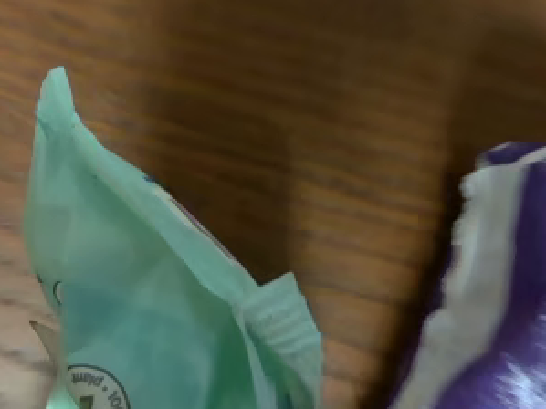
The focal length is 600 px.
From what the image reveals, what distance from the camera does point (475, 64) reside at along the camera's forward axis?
0.568ft

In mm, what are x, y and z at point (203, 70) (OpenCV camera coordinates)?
(-19, -37, 161)

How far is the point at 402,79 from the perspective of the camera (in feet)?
0.56

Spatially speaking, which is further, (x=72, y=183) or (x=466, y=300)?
(x=466, y=300)

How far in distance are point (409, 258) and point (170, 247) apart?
103 mm

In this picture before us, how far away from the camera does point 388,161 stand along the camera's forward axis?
0.17 metres

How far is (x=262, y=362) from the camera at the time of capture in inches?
3.06

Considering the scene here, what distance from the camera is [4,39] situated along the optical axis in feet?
0.50

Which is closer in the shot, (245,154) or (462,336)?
(462,336)

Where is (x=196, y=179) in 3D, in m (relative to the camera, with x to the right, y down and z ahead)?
(-0.022, -0.007, 0.162)

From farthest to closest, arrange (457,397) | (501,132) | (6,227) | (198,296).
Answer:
(501,132)
(6,227)
(457,397)
(198,296)

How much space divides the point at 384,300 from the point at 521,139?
0.06 metres

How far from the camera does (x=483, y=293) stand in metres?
0.14

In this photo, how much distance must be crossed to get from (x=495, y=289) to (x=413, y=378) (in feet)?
0.10

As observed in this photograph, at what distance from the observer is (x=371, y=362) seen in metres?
0.17

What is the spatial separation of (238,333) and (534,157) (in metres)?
0.10

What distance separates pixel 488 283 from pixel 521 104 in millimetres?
60

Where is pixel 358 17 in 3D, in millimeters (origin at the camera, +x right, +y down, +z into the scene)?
(23, -51, 167)

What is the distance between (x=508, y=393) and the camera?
0.417 ft

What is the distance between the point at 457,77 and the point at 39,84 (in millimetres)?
115

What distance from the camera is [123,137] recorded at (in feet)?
0.52

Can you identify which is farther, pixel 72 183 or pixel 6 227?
pixel 6 227

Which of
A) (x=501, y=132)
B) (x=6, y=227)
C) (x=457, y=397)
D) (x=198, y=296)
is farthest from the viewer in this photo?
(x=501, y=132)
